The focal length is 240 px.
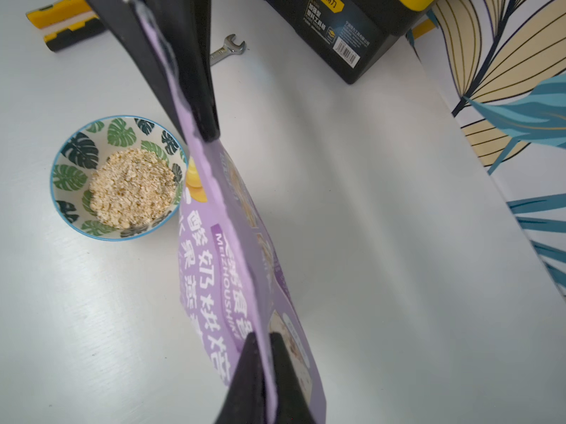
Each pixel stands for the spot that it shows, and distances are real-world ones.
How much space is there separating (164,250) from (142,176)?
80mm

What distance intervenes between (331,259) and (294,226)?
0.06 metres

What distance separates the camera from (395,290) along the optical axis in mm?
330

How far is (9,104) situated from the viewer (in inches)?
9.90

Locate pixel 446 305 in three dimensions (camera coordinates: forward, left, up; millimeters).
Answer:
(345, -220, -118)

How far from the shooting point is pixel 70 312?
0.23m

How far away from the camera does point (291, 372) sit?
0.238 feet

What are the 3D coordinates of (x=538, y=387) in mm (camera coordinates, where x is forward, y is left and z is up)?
(352, -340, -219)

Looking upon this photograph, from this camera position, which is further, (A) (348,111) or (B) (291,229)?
(A) (348,111)

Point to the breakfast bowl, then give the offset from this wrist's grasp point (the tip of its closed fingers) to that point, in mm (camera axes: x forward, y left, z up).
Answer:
(76,145), offset (122, 197, 110)

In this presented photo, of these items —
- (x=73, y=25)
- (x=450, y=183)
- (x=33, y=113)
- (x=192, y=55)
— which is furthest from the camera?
(x=450, y=183)

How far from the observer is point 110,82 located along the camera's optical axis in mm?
288

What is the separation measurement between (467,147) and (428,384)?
345 mm

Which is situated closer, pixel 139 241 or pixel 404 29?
pixel 139 241

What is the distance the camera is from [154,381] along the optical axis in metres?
0.23

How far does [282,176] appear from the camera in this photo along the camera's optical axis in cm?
32.3

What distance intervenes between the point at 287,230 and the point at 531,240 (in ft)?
1.40

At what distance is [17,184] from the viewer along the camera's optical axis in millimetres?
237
